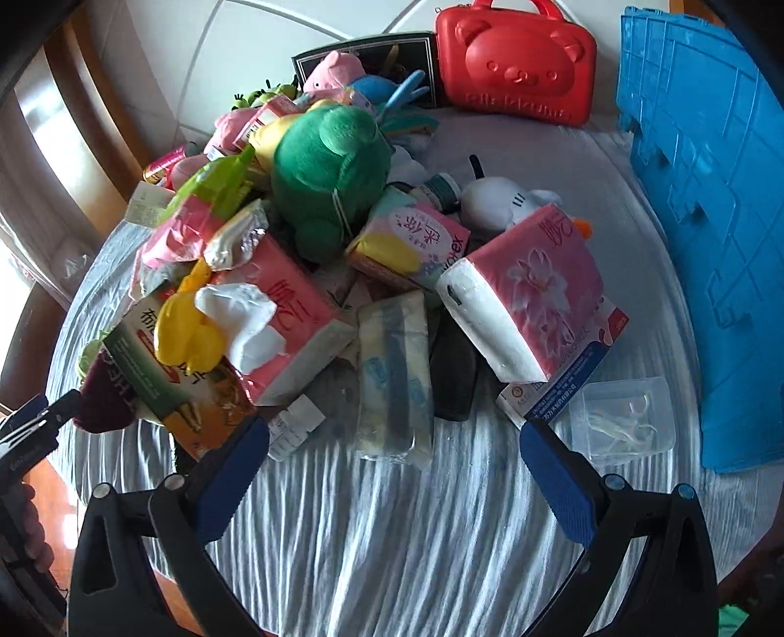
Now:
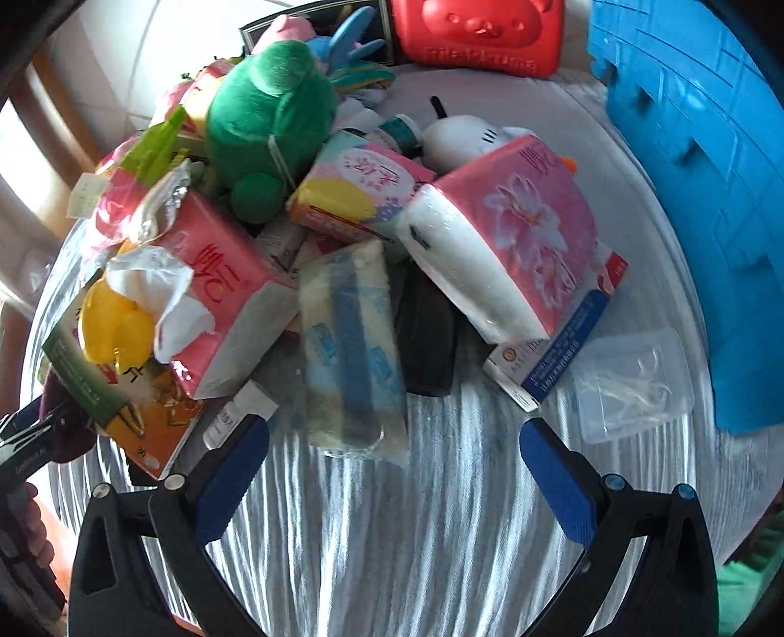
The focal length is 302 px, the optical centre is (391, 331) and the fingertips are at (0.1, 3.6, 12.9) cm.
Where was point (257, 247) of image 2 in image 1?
[318, 284]
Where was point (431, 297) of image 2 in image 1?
[460, 340]
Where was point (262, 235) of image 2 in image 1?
[320, 272]
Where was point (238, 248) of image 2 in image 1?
[308, 288]
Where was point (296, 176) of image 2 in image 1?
[352, 224]
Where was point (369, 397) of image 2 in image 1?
[406, 416]
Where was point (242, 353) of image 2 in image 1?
[302, 372]
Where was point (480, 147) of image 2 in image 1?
[510, 209]
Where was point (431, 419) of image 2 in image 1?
[450, 439]
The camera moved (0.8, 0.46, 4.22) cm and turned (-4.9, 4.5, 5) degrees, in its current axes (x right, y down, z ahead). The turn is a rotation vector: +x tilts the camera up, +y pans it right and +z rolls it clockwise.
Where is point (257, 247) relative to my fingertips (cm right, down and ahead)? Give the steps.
In image 1: (318, 284)
Lens distortion: too large to triangulate
Depth by eye ≈ 16.6 cm
Right of the camera ≈ -8.2 cm
Down from the camera ≈ -5.2 cm
Offset = (right, down, depth) - fingertips = (-8.2, -5.2, 16.6) - (0.1, 3.6, 12.9) = (-8.3, -8.8, 3.7) cm
Between the fingers? no
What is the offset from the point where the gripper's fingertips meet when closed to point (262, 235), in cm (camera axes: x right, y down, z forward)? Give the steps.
In image 1: (320, 272)
Lens distortion: too large to triangulate
Depth by eye ≈ 19.6 cm
Right of the camera ≈ -9.3 cm
Down from the camera ≈ -7.0 cm
Offset = (right, down, depth) - fingertips = (-9.3, -7.0, 19.6) - (0.1, 3.6, 12.9) = (-9.4, -10.6, 6.7) cm
Between the fingers? no
